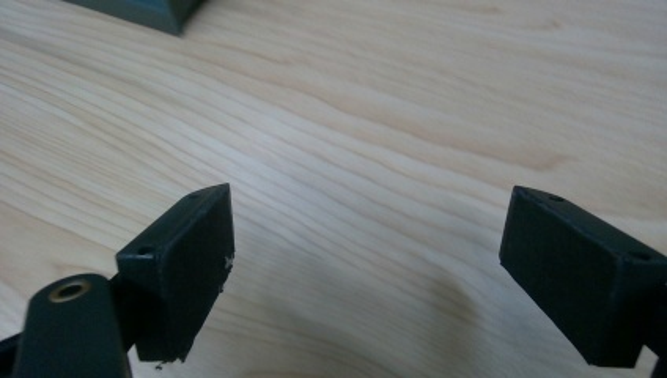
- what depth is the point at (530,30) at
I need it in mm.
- 189 millimeters
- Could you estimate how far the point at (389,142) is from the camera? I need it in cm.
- 14.8 centimeters
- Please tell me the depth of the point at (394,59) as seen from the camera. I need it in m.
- 0.177 meters
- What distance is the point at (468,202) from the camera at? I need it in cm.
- 13.2 centimeters
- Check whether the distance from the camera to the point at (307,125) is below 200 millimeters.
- yes
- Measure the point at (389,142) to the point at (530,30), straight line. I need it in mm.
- 117 millimeters
